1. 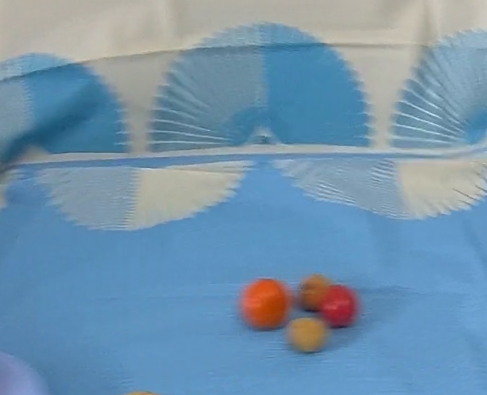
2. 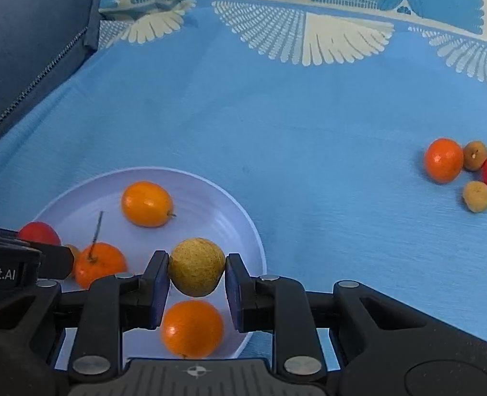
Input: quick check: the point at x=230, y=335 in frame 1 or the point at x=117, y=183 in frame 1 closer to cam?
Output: The point at x=230, y=335 in frame 1 is in front.
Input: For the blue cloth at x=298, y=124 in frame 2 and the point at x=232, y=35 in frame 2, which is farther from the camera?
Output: The point at x=232, y=35 in frame 2 is further away.
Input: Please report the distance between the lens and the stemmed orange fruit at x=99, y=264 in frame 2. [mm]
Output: The stemmed orange fruit at x=99, y=264 in frame 2 sits about 218 mm away.
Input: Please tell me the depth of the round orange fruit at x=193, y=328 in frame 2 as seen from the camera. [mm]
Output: The round orange fruit at x=193, y=328 in frame 2 sits about 190 mm away.
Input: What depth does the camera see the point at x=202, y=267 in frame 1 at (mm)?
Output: Approximately 463 mm.
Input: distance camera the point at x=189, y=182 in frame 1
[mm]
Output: The depth is 590 mm.
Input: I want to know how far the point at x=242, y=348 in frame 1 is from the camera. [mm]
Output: About 371 mm.
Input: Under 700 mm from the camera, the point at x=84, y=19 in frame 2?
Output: Yes
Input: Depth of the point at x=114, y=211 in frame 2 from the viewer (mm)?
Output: It's about 271 mm away.
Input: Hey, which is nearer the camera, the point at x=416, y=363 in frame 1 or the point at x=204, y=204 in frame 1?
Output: the point at x=416, y=363 in frame 1
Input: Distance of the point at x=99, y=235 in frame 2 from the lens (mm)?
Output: 260 mm.
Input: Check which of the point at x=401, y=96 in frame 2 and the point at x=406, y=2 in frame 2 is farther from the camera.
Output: The farther one is the point at x=406, y=2 in frame 2.
